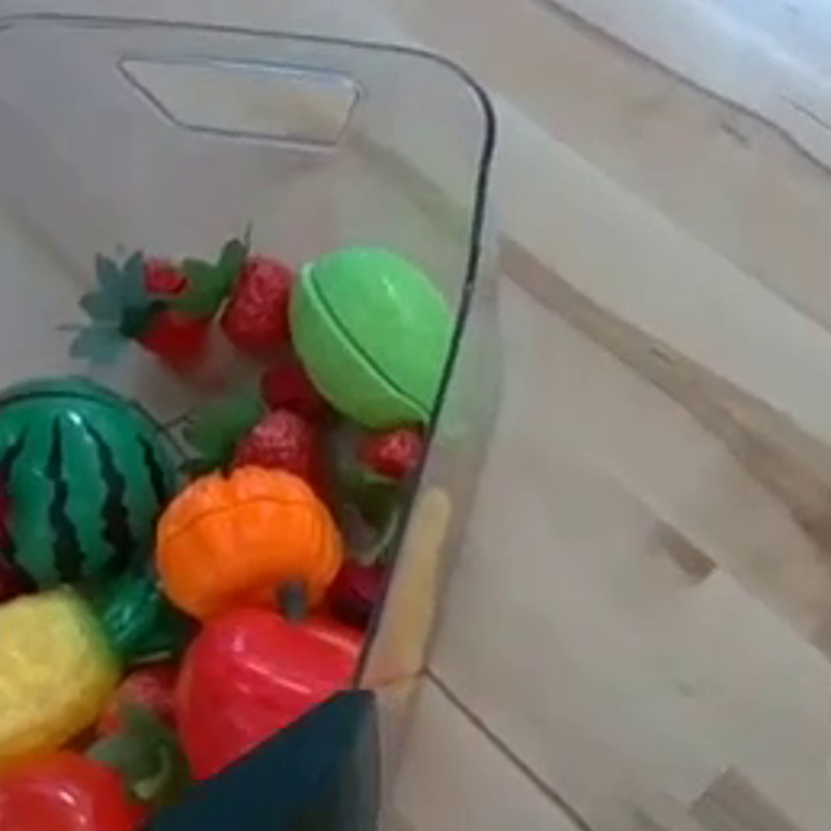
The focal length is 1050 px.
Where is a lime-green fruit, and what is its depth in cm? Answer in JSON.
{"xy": [373, 325], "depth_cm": 31.7}
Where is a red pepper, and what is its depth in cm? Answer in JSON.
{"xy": [267, 662], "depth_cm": 26.8}
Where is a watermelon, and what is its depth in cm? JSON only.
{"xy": [62, 437], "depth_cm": 29.4}
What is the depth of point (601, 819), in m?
0.30
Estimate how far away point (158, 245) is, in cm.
39.3
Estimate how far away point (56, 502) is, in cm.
29.3
